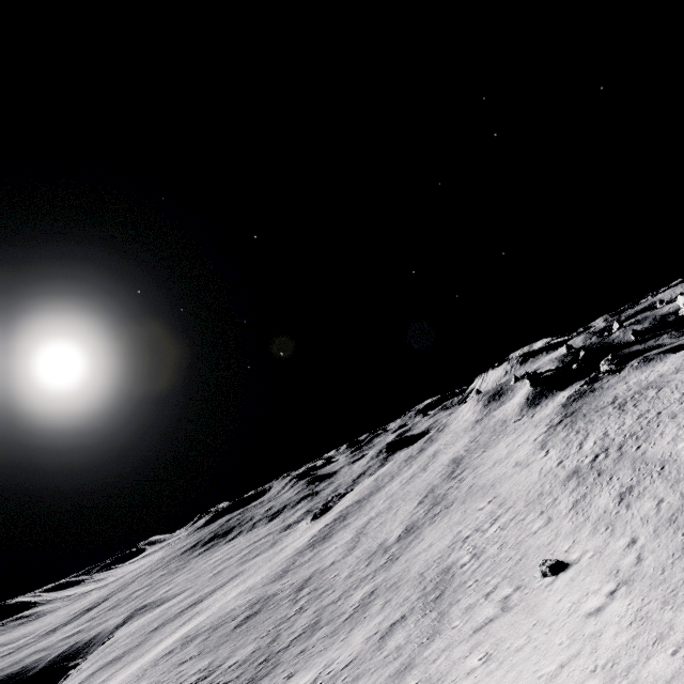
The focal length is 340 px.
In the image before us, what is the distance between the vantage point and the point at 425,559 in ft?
103

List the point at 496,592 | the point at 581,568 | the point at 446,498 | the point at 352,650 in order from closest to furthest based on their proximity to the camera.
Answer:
the point at 581,568, the point at 496,592, the point at 352,650, the point at 446,498

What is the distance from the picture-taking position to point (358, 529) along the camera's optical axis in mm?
58719

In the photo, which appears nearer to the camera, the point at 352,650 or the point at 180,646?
the point at 352,650

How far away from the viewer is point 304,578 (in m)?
47.4

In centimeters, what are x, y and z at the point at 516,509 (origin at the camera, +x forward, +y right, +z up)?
(2881, 1472, -1409)

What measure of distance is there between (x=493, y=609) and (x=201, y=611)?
74664 millimetres

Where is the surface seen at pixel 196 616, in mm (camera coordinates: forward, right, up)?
(67812, -28926, -54356)

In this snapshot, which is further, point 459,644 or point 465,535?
point 465,535

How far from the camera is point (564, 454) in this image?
3262cm

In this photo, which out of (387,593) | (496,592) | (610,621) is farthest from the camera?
(387,593)

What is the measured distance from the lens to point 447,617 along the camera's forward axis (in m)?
20.6

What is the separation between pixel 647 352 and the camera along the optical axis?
61500mm

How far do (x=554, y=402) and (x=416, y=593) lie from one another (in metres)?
42.2

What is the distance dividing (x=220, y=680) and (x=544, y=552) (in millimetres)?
29637

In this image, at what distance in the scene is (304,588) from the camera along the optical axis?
4312cm

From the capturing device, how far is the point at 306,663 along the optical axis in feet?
83.9

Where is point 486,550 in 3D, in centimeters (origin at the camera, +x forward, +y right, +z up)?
(2558, 1083, -1563)

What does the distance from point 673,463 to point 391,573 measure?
81.6 feet

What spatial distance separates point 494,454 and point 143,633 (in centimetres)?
8959

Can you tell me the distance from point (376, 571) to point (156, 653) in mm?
39722

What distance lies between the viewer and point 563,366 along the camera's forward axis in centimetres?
7975
